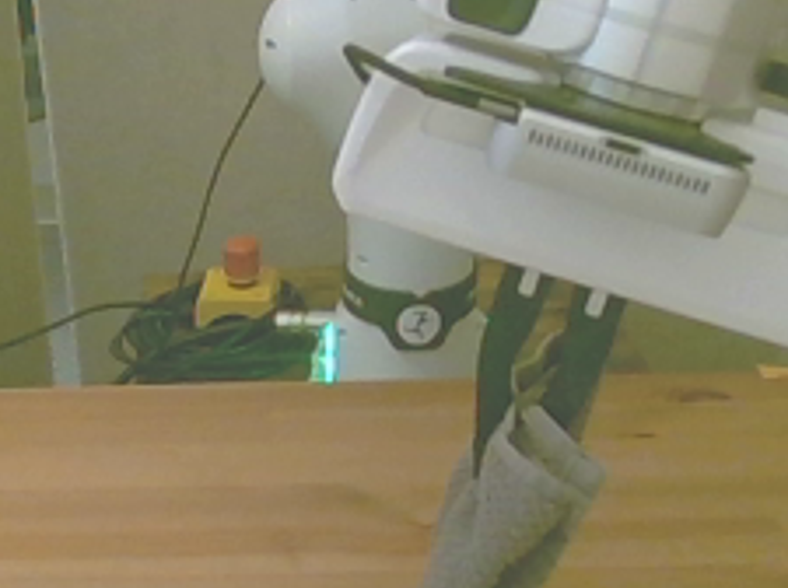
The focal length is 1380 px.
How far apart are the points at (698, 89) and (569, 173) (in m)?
0.058
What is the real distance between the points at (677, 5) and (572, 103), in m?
0.052
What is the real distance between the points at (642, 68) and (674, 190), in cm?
5.7
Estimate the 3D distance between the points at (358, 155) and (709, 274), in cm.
14.0
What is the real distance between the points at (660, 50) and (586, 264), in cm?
8.7
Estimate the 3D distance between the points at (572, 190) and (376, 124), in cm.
7.8
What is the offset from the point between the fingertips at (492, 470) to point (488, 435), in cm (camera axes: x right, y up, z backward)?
-0.5, 1.4, 1.8
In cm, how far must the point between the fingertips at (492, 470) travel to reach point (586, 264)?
10.3
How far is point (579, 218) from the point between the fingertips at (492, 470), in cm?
11.9
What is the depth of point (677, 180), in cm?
51.2
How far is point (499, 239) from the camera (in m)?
0.536
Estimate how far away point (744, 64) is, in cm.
47.7
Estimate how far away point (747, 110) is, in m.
0.495
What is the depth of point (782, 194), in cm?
50.5
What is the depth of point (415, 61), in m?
0.511
